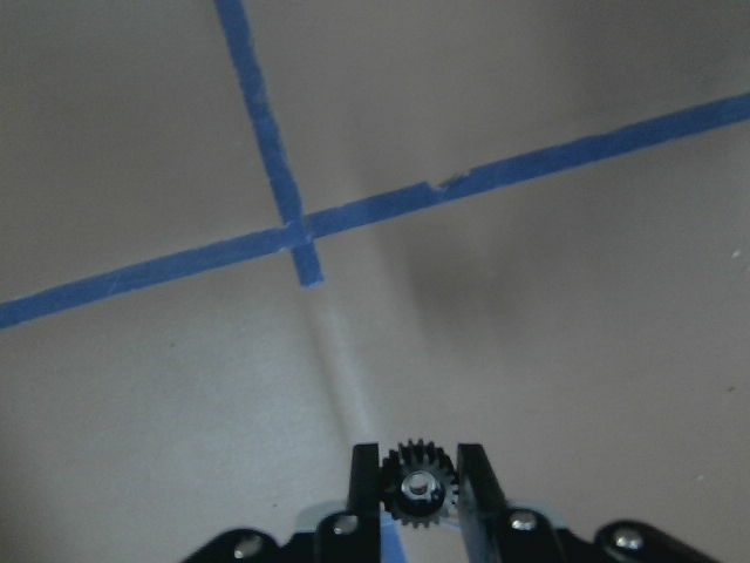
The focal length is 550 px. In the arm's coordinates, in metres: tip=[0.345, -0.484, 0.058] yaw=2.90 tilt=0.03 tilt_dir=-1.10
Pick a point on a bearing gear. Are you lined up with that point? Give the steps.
Bearing gear: at (417, 474)
Going straight down, the gripper lands at: (417, 477)
Offset right in the picture ≈ 0.000 m
Offset up in the picture ≈ 0.005 m
Picture right, in the arm's axes = (cos(yaw), sin(yaw)) = (cos(2.90), sin(2.90)) = (-0.971, 0.239)
Picture up, in the arm's axes = (-sin(yaw), cos(yaw)) = (-0.239, -0.971)
Move = offset right × picture right + offset up × picture up = 0.000 × (-0.971, 0.239) + 0.005 × (-0.239, -0.971) = (-0.001, -0.005) m
Target = tip + move = (0.345, -0.484) + (-0.001, -0.005) = (0.344, -0.489) m
Distance to move = √((-0.001)² + (-0.005)²) = 0.005 m
Lined up (within 0.02 m)? 0.005 < 0.02, so yes
